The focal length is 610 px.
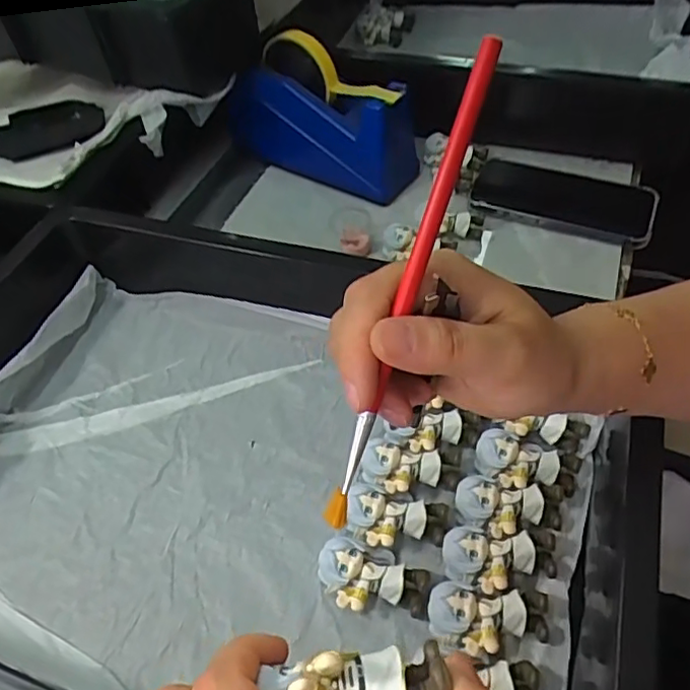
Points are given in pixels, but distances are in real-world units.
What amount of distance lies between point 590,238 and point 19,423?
0.493 metres

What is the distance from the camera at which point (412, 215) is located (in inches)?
22.53

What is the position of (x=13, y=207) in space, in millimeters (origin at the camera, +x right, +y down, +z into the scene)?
(-266, -110, 491)

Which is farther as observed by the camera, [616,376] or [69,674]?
[69,674]

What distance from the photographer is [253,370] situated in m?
0.474

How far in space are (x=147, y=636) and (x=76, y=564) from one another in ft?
0.228

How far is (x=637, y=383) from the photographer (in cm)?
26.3

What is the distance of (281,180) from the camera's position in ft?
2.084

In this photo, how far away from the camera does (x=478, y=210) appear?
1.871ft

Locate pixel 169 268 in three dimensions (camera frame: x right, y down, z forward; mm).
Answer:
(-134, -59, 469)

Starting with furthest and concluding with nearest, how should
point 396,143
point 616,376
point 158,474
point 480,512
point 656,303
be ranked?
1. point 396,143
2. point 158,474
3. point 480,512
4. point 656,303
5. point 616,376

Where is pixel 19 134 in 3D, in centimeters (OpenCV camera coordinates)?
(-28.5, -18.5, 53.6)

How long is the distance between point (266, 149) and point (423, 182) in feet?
0.543

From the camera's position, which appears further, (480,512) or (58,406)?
(58,406)

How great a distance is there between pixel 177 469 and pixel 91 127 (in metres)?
0.340

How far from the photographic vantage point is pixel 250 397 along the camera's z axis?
456mm

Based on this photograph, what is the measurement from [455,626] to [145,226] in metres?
0.344

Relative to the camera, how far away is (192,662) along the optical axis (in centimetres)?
33.9

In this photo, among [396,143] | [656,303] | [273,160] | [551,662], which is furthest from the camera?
[273,160]

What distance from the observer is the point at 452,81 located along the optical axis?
23.14 inches

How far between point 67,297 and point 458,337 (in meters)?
0.368

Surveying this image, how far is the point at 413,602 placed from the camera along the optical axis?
348mm

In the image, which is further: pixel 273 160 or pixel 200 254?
pixel 273 160
